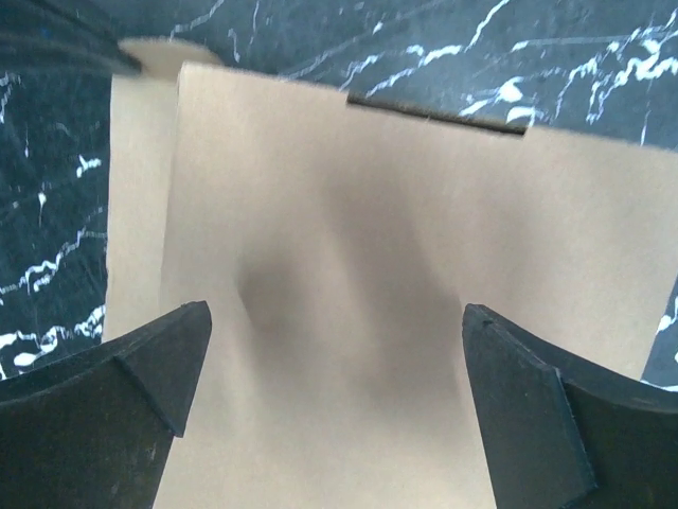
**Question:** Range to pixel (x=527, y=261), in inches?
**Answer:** Roughly 6.0 inches.

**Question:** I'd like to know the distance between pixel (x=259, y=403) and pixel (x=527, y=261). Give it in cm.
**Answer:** Roughly 11.5 centimeters.

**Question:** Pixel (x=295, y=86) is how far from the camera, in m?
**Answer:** Roughly 0.156 meters.

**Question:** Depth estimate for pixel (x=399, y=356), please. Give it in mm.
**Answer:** Roughly 168 millimeters.

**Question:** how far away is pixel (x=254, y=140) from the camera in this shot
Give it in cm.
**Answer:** Roughly 16.2 centimeters.

